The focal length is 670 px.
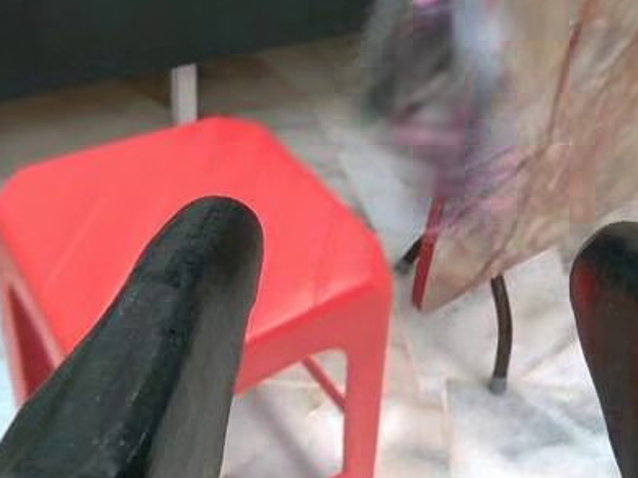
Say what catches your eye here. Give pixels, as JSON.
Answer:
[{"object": "keys", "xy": [434, 46]}]

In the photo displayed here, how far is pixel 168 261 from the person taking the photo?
0.080m

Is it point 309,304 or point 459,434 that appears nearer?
point 309,304

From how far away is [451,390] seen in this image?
1038mm

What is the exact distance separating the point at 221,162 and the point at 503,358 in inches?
22.65

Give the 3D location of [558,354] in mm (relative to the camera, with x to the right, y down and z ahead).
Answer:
(406, 196, 1110)

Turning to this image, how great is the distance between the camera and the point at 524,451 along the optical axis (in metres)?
0.970

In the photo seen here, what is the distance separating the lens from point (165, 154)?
2.169 feet

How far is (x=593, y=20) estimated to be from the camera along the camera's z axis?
63.7cm

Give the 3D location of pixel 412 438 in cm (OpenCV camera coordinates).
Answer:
(13.5, 28.9, 96.9)

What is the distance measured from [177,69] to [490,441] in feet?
2.905

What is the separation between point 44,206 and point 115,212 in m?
0.060

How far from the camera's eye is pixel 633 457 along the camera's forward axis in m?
0.084

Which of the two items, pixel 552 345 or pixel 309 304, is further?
pixel 552 345

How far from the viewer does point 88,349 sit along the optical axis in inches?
2.56

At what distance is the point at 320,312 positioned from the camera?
53.8 cm

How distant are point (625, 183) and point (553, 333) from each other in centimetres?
31.0

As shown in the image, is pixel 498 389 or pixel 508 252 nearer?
pixel 508 252
